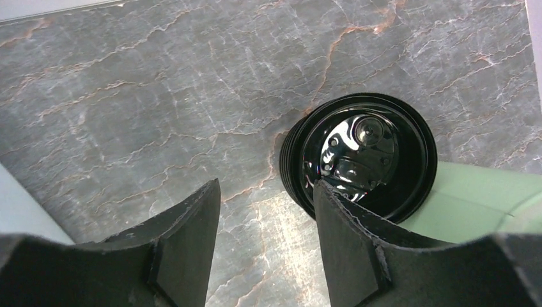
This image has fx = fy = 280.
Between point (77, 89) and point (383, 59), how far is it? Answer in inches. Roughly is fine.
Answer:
11
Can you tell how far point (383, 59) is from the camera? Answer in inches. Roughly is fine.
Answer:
10
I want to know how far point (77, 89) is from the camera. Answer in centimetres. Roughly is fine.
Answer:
23
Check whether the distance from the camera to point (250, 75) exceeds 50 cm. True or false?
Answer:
false
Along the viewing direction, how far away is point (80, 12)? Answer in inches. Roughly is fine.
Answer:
9
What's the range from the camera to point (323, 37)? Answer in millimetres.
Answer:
246
